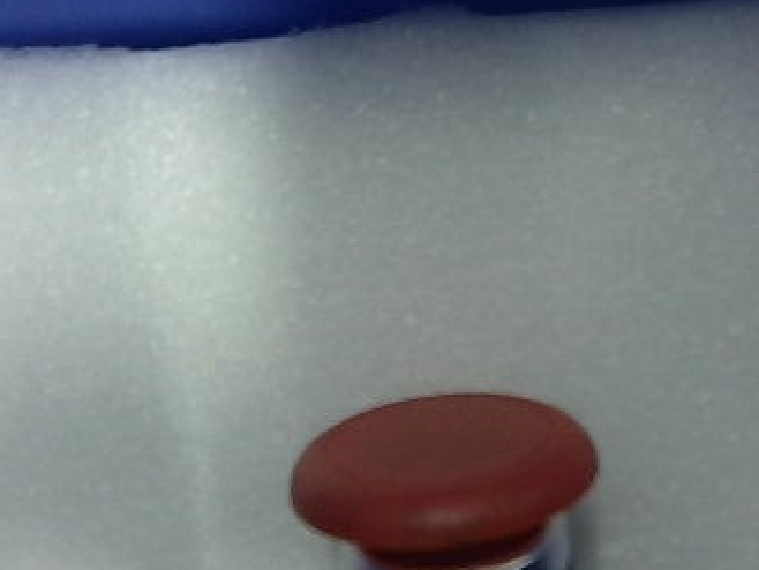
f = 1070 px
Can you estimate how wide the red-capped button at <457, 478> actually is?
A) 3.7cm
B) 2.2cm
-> A
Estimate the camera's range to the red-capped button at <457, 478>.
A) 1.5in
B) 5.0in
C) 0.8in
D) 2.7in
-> B
